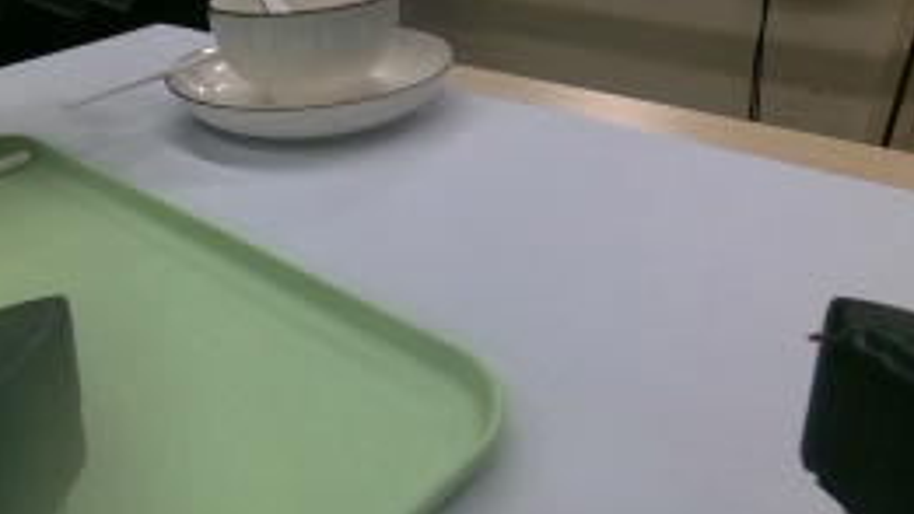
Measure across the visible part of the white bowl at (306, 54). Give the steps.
Actual size ≈ 10.2 cm
Edge pixels: (218, 47), (396, 27)
Size in pixels = sqrt((396 - 218)^2 + (47 - 27)^2) = 179 px
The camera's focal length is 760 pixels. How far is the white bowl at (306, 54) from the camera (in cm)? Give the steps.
Distance from the camera = focal length * actual size / size in pixels = 760 * 10.2 / 179 = 43.3 cm
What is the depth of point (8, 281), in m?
0.32
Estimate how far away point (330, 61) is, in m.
0.43
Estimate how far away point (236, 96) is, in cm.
47.1
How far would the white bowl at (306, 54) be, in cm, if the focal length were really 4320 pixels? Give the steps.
Distance from the camera = focal length * actual size / size in pixels = 4320 * 10.2 / 179 = 246.2 cm
